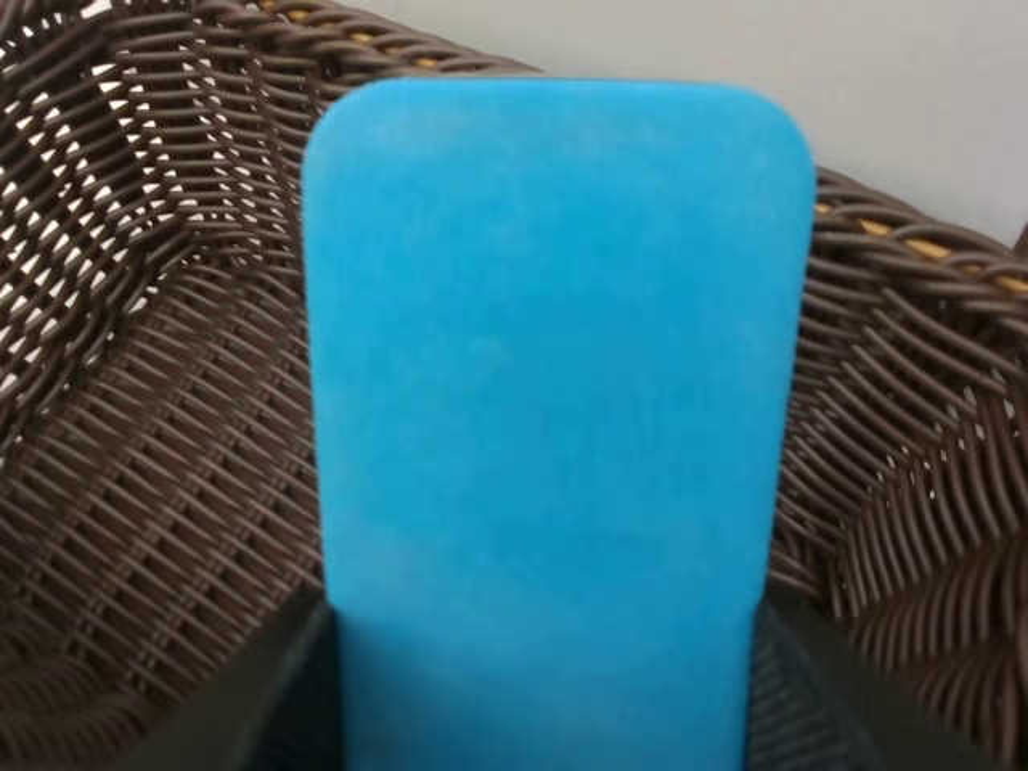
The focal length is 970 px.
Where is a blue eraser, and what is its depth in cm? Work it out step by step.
Position in the image: (556, 400)
Edges: (315, 424), (783, 424)
Apparent span = 783 - 315 = 468 px
Actual span ≈ 4.9 cm
Depth = focal length * actual span / apparent span = 970 * 4.9 / 468 = 10.2 cm
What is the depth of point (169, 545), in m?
0.274
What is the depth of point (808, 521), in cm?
26.9
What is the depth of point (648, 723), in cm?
11.0
